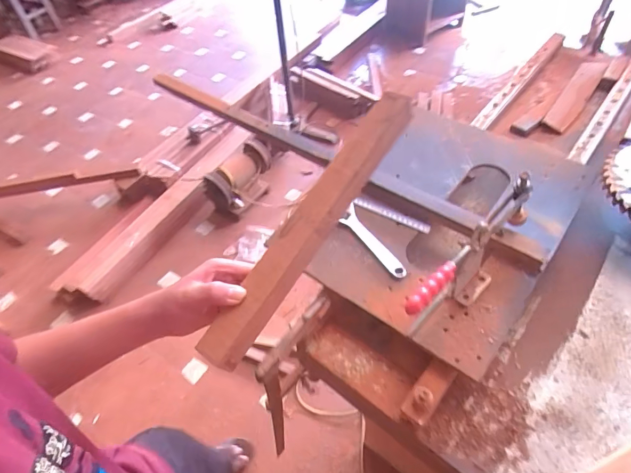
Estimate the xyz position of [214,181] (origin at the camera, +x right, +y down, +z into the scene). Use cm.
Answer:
(-44.5, -24.0, 174.7)

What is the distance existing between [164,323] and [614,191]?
752 millimetres

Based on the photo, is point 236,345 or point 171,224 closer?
point 236,345

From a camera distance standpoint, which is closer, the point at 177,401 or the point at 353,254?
the point at 353,254

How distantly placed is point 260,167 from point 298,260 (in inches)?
61.65

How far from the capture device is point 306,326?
1.992 feet

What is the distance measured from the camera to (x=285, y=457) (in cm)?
124.3

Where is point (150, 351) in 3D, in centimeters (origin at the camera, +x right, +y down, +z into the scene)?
(-63.1, 43.9, 151.3)

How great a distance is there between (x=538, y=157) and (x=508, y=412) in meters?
0.50

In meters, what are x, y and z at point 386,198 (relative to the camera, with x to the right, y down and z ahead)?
(0.130, -0.070, 0.750)

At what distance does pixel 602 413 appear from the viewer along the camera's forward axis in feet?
1.84

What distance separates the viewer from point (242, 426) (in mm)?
1298

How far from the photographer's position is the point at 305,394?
52.29 inches

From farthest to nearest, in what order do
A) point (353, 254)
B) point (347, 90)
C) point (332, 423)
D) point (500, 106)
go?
point (347, 90), point (332, 423), point (500, 106), point (353, 254)

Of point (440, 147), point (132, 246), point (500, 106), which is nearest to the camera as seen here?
point (440, 147)

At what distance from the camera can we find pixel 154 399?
54.51 inches

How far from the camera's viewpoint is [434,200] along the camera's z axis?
0.73 m

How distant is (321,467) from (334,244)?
0.87 m

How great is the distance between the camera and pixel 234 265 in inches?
16.19

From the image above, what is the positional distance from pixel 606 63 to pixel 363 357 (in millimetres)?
1039

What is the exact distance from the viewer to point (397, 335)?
621 mm

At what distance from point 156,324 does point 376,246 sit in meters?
0.39
